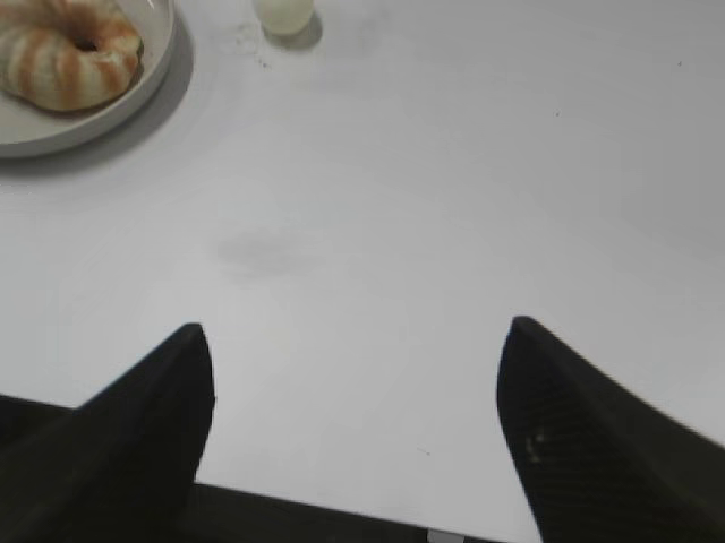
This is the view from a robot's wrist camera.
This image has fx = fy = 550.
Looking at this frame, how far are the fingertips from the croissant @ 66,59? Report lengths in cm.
35.0 centimeters
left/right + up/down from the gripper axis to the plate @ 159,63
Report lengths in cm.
left by 13.4 centimeters and up by 3.1 centimeters
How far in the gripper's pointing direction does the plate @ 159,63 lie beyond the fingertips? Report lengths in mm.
315 millimeters
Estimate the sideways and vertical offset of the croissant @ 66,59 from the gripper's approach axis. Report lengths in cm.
left by 18.7 centimeters and up by 3.6 centimeters
